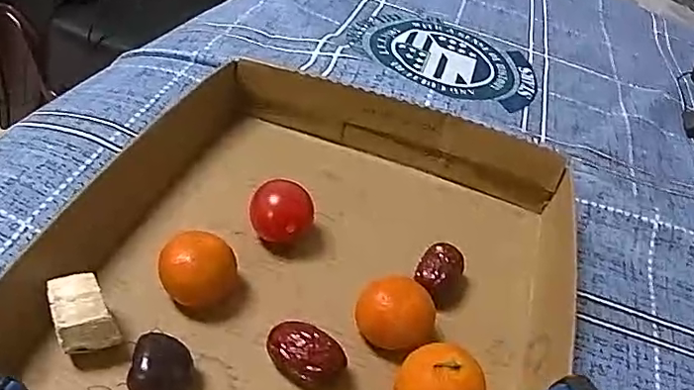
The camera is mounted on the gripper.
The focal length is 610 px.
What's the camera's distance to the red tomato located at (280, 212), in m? 0.275 metres
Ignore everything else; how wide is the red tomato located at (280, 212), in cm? 3.2 centimetres
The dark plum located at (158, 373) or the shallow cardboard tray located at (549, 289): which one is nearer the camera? The dark plum
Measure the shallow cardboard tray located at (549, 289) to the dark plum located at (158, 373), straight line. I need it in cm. 18.0 centimetres
